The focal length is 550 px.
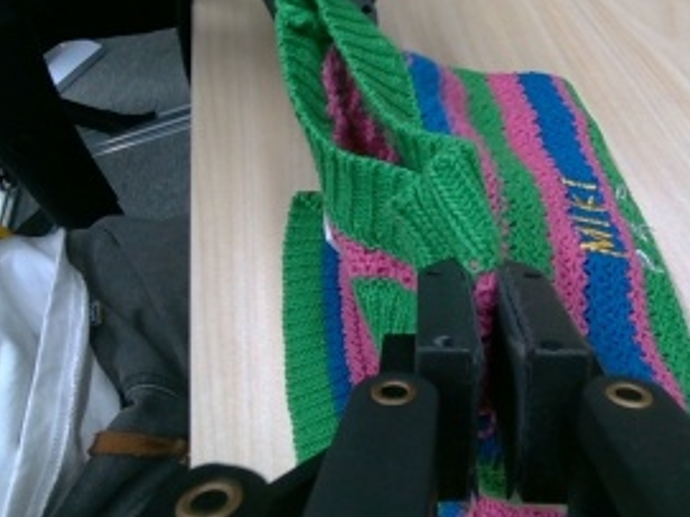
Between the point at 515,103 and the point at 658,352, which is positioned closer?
the point at 658,352

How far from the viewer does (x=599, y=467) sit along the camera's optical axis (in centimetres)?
6.0

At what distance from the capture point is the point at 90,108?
1.419m

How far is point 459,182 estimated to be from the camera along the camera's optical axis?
0.421ft

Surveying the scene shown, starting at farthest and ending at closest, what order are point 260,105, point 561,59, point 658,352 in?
point 260,105, point 561,59, point 658,352

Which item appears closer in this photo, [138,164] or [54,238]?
[54,238]

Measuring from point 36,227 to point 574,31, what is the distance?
1.340 m

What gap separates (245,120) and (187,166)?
1072mm

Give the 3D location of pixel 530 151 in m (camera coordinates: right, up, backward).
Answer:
(0.070, 0.040, -0.201)

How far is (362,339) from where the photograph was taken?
0.180 meters

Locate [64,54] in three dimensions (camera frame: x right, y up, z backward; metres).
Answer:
(-0.795, 0.587, -1.712)

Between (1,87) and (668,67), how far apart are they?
45.3 centimetres

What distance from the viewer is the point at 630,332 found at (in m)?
0.149

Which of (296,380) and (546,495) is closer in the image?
(546,495)

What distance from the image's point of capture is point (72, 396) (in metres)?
0.306

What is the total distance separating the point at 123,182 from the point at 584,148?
131.0cm

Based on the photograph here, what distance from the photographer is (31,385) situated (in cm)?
29.8

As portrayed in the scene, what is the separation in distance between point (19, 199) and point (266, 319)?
1.408 m

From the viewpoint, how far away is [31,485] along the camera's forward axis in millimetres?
272

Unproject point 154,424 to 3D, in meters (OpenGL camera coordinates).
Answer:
(-0.102, -0.090, -0.314)

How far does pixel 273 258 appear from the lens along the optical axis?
241 millimetres

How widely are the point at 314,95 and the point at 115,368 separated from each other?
9.55 inches

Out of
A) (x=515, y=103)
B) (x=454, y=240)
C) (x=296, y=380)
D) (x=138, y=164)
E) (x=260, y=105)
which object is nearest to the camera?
(x=454, y=240)
